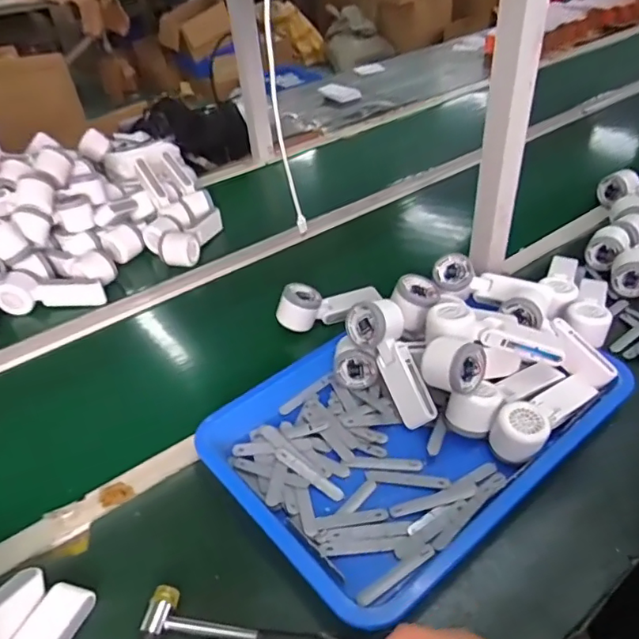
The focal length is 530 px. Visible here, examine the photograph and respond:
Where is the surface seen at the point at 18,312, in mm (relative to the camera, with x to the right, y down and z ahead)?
(-511, -4, 933)

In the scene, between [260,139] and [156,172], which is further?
[260,139]

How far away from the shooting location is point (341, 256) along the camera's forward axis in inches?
71.00

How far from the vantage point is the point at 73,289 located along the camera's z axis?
3.077 ft

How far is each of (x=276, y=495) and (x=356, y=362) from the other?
0.202m

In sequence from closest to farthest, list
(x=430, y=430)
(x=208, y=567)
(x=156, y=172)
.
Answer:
(x=208, y=567) < (x=430, y=430) < (x=156, y=172)

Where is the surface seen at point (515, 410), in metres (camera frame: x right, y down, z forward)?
(0.223, 0.105, 0.580)

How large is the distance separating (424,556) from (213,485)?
0.249m

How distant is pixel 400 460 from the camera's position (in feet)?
1.981

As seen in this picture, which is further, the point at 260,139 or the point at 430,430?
the point at 260,139

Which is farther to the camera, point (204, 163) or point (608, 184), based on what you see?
point (204, 163)

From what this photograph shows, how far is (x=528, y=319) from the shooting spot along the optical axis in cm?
68.4

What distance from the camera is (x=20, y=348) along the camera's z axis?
2.825 ft

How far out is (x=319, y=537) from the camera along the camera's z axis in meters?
0.531

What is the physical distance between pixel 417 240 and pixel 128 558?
1435 mm

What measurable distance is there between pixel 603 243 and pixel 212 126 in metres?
0.986

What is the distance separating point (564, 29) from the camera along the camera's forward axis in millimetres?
2364

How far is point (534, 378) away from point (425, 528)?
253 mm

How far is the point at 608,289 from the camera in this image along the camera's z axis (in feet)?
2.691

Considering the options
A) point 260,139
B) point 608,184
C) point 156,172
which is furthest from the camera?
point 260,139

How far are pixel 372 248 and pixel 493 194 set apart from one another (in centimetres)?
108.1

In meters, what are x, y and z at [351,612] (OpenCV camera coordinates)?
(0.030, 0.269, 0.447)

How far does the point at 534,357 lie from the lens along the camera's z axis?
0.626m
